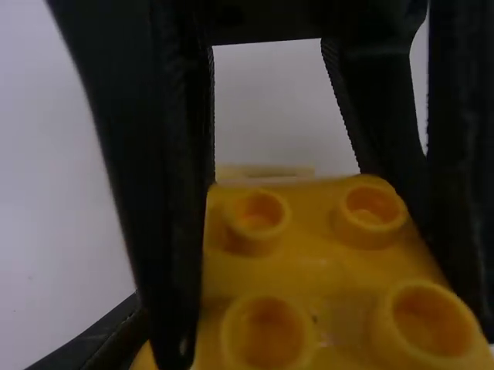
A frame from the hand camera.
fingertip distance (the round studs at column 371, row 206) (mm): 57
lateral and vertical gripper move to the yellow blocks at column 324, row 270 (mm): 10 right, then 41 up
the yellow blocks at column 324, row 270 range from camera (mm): 46
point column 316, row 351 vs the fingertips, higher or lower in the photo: lower
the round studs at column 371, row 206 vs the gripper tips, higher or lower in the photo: higher
